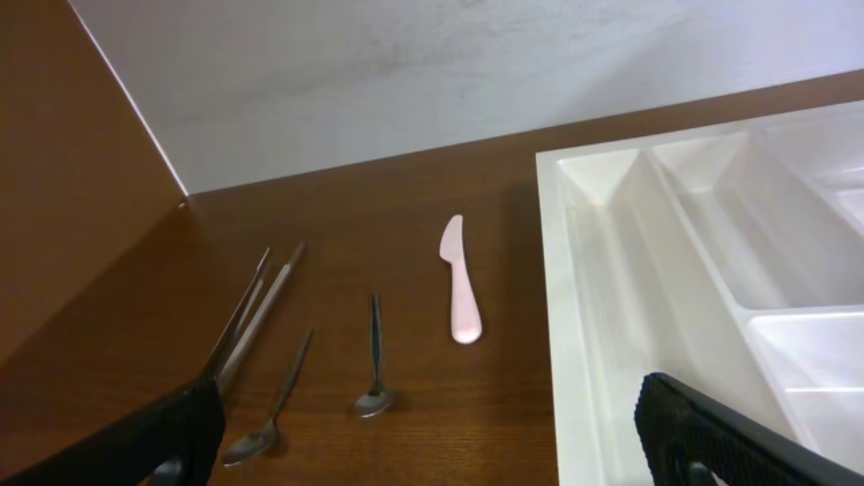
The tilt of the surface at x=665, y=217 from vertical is 7 deg.
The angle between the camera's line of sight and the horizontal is 34 deg.
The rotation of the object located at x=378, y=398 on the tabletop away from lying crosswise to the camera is 89 deg.
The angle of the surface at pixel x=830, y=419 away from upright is 89 deg.
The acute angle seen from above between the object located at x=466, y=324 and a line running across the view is 88 deg.
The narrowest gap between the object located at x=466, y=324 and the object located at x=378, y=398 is 51 mm.
